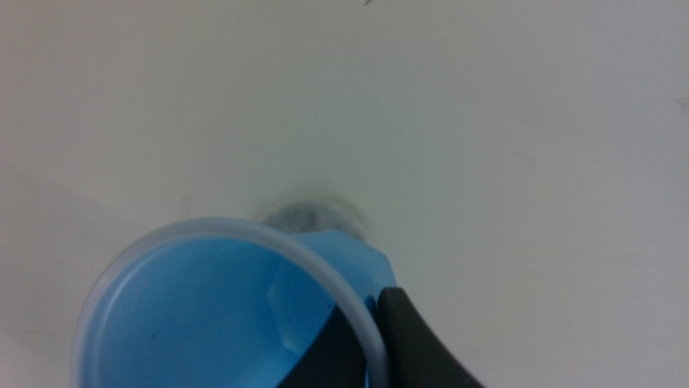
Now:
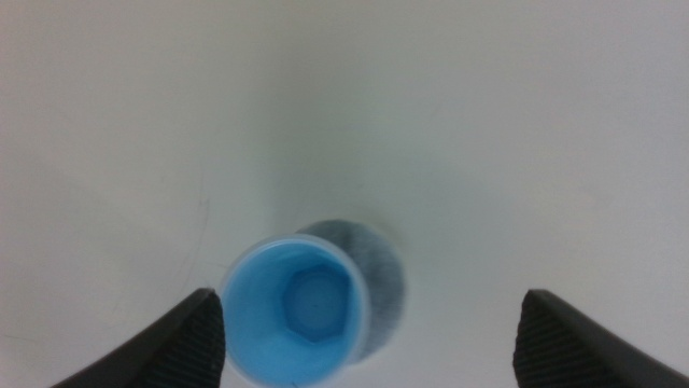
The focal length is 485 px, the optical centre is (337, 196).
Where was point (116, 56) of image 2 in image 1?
[98, 78]
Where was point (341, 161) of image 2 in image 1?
[302, 149]
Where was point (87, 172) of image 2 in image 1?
[82, 183]
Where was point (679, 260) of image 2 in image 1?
[606, 206]
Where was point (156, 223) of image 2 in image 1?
[145, 221]
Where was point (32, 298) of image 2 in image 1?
[44, 297]
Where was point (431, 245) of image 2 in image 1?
[386, 215]
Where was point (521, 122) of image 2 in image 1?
[456, 98]
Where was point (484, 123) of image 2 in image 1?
[424, 103]
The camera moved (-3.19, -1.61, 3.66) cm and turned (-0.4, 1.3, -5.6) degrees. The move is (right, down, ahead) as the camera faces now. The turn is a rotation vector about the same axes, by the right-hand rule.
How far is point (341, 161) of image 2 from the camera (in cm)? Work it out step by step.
Match in image 1: (302, 149)
Lens distortion: small
Without the rotation = (302, 149) rotated by (0.4, -1.3, 5.6) degrees = (296, 142)
Shift in x = 296 - 341 = -45 px
Pixels from centre = 296 - 337 = -41 px
Depth = (focal length · move right - pixels from centre · move ahead) / shift = (485 · (-3.19) - (-41) · 3.66) / (-45) = (-1547.15 - (-150.06)) / (-45) = -1397.09 / (-45) = 31.0 cm
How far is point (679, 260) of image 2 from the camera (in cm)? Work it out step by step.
Match in image 1: (606, 206)
Lens distortion: small
Without the rotation = (606, 206) rotated by (0.4, -1.3, 5.6) degrees = (590, 228)
Shift in x = 590 - 679 = -89 px
Pixels from centre = 590 - 337 = 253 px
Depth = (focal length · move right - pixels from centre · move ahead) / shift = (485 · (-3.19) - 253 · 3.66) / (-89) = (-1547.15 - 925.98) / (-89) = -2473.13 / (-89) = 27.8 cm
